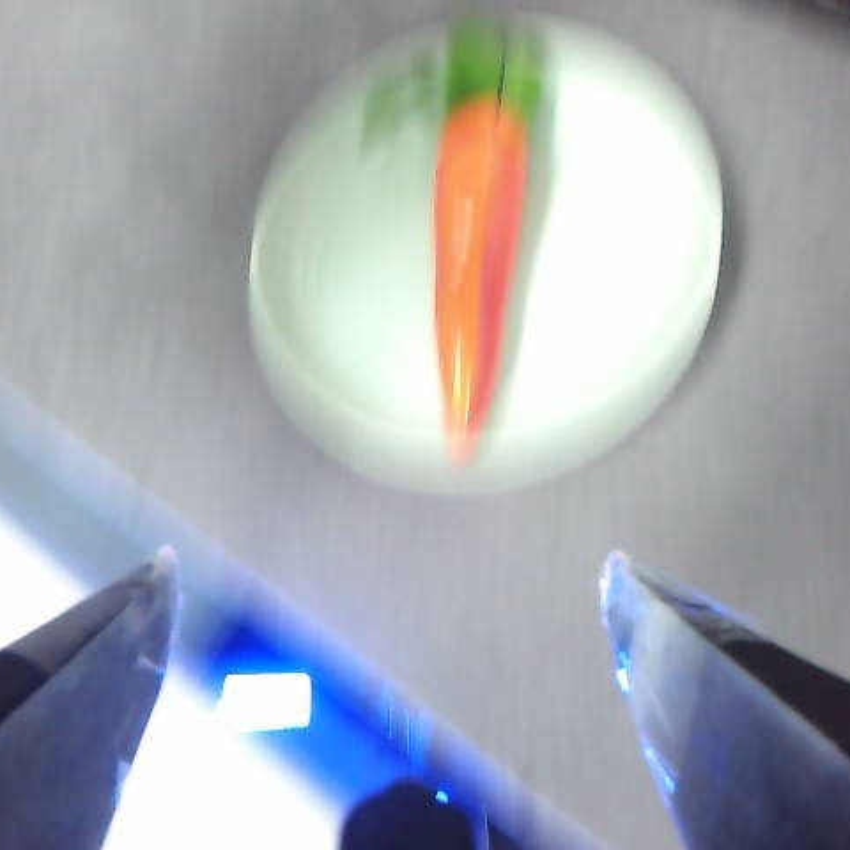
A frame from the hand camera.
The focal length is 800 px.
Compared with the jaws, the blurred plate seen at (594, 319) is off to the right.
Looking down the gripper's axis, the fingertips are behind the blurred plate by 0.214 meters.
